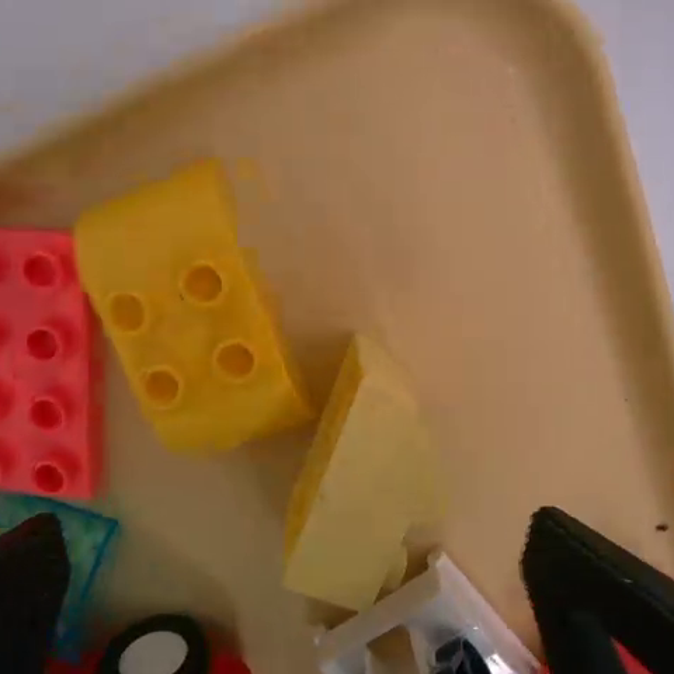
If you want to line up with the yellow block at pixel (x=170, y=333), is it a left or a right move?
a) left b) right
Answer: a
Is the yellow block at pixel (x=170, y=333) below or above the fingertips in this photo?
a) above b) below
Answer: a
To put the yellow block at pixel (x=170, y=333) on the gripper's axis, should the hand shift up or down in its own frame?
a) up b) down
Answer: a
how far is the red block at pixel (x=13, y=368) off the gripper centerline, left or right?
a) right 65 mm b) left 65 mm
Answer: b
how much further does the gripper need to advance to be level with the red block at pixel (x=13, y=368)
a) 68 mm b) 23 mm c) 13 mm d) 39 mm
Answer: d
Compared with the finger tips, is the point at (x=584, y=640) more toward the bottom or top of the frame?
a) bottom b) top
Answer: a
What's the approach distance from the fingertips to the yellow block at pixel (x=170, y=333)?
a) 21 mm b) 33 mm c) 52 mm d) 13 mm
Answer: b
